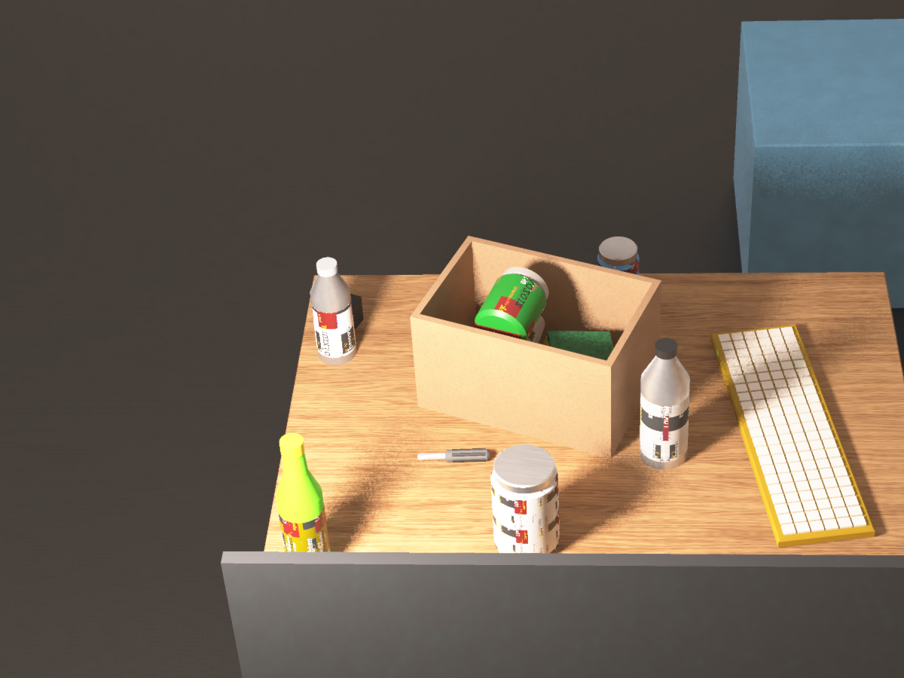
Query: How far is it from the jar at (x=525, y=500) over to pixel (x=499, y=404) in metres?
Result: 0.28
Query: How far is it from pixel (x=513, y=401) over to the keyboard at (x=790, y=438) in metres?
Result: 0.39
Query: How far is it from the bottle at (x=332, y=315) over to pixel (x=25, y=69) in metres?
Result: 2.42
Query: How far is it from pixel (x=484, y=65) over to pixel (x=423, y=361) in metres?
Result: 2.25
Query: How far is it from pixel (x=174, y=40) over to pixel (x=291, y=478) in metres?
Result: 2.82
